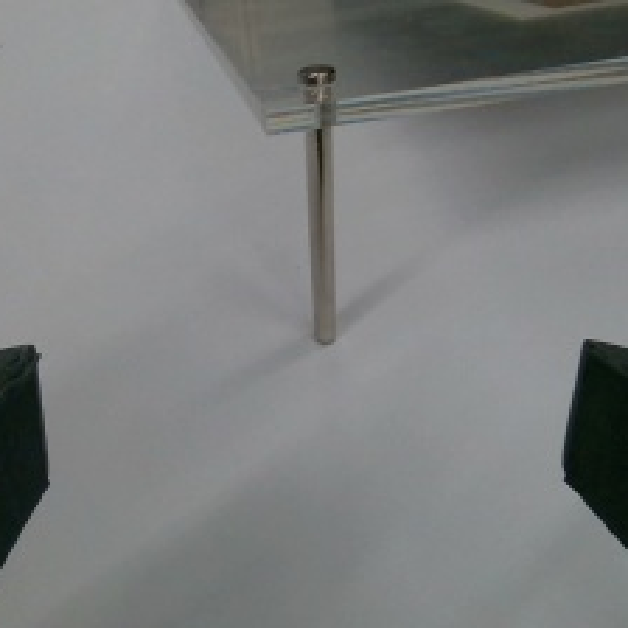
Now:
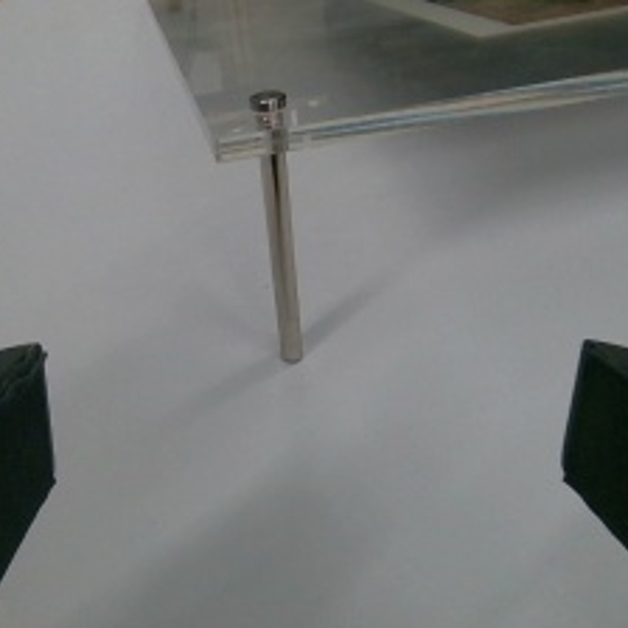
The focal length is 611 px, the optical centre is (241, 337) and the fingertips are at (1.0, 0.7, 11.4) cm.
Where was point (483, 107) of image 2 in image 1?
[533, 84]
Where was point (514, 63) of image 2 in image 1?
[561, 42]
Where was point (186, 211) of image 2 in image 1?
[216, 193]
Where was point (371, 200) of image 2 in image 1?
[403, 185]
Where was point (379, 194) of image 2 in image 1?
[411, 180]
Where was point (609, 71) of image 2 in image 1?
out of view
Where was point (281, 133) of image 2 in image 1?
[329, 107]
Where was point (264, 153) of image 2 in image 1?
[311, 126]
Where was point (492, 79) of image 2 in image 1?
[540, 57]
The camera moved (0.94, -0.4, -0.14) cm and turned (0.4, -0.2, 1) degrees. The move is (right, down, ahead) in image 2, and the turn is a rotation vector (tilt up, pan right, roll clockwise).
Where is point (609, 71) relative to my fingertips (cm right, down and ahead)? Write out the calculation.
In image 1: out of view, so can't triangulate
Depth by eye ≈ 14.5 cm
Right of the camera = (x − centre x) × depth / focal length = (609 − 241) × 14.5 / 611 = 8.7 cm
Down from the camera = (y − centre y) × depth / focal length = (71 − 337) × 14.5 / 611 = -6.3 cm
From the fingertips = (right, down, depth) − fingertips = (8.7, -6.3, 14.5) − (1.0, 0.7, 11.4) = (7.7, -7.0, 3.1) cm
Would the fingertips close on that exact spot? no
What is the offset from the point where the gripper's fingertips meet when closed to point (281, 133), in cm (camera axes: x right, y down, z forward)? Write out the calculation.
In image 1: (329, 107)
Lens distortion: small
Without the rotation = (329, 107) rotated by (-0.4, 0.2, -1) degrees = (327, 110)
Shift in x = 327 − 281 = 46 px
Pixels from centre = 327 − 241 = 86 px
Depth = (focal length × move right − pixels from centre × move ahead) / shift = (611 × 0.94 − 86 × (-0.14)) / 46 = (574.34 − (-12.04)) / 46 = 586.38 / 46 = 12.7 cm
Right of the camera = (x − centre x) × depth / focal length = (281 − 241) × 12.7 / 611 = 0.8 cm
Down from the camera = (y − centre y) × depth / focal length = (133 − 337) × 12.7 / 611 = -4.2 cm
From the fingertips = (right, down, depth) − fingertips = (0.8, -4.2, 12.7) − (1.0, 0.7, 11.4) = (-0.2, -4.9, 1.3) cm
Would the fingertips close on that exact spot? no
